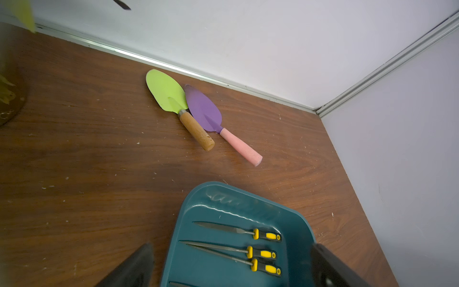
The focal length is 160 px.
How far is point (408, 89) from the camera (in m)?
0.514
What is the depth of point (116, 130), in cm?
24.8
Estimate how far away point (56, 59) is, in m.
0.245
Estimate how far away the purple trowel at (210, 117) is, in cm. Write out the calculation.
Real size ≈ 20.1 cm
Edges: (184, 89), (251, 163)
Size in pixels = sqrt((251 - 184)^2 + (163 - 89)^2) = 100 px
Distance from the camera = focal length * real size / size in pixels = 160 * 20.1 / 100 = 32.2 cm
